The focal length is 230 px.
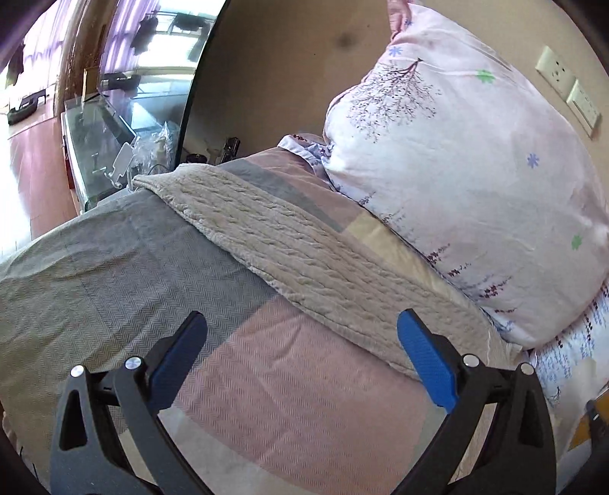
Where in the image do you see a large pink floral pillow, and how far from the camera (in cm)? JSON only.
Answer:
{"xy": [475, 182], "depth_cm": 20.0}

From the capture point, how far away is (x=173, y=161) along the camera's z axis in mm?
473

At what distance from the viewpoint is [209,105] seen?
0.525 meters

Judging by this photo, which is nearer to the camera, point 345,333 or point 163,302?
point 163,302

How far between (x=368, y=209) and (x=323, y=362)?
8.57 inches

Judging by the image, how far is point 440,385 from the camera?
2.44 inches

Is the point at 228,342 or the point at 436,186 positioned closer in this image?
the point at 228,342

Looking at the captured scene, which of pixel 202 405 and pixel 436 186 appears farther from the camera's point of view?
pixel 436 186

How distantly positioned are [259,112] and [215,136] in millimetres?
164

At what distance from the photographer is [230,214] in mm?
200

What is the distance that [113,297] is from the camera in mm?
112

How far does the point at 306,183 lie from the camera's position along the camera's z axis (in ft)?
0.939

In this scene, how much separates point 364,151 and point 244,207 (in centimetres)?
16.5

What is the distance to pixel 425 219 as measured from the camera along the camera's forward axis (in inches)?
9.95

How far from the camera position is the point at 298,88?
0.426 metres

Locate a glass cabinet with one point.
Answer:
(103, 141)

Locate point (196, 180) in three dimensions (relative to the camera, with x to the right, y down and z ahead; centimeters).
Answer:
(-10.7, -7.0, 21.1)

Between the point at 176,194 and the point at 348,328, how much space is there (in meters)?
0.186

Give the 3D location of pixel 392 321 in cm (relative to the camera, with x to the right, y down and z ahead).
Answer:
(8.1, 6.4, 19.5)
